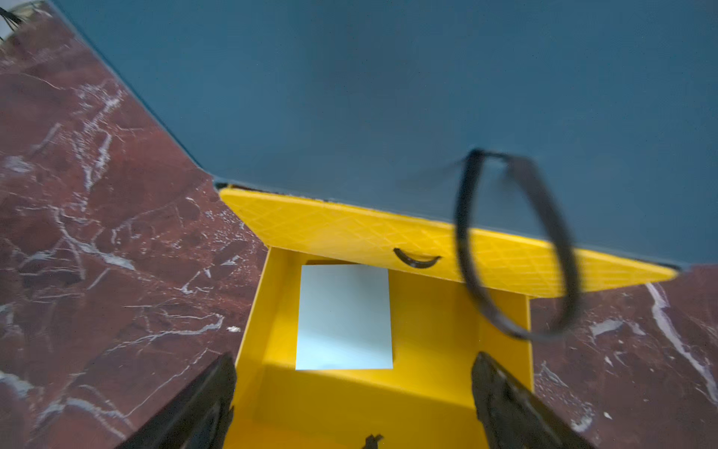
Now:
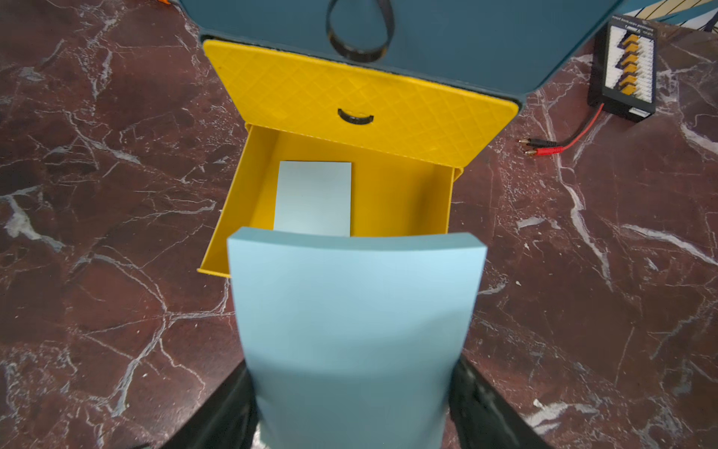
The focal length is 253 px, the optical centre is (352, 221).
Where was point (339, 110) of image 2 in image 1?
[396, 249]
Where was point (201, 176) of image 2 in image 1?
[206, 282]
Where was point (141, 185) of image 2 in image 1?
[134, 298]
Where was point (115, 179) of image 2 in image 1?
[103, 292]
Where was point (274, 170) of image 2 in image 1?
[296, 277]
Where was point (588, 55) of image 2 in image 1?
hidden
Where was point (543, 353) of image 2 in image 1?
out of view
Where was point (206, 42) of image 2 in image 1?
[225, 190]
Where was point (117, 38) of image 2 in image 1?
[119, 120]
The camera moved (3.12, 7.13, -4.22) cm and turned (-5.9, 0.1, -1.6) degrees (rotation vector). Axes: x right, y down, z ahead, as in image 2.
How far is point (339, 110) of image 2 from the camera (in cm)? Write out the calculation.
In image 1: (396, 249)
Lens distortion: small, but non-square pixels can throw off triangulation
Depth by eye ≈ 17.3 cm
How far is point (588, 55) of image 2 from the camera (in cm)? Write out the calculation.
In image 1: hidden, so can't triangulate
Depth by eye ≈ 35.3 cm
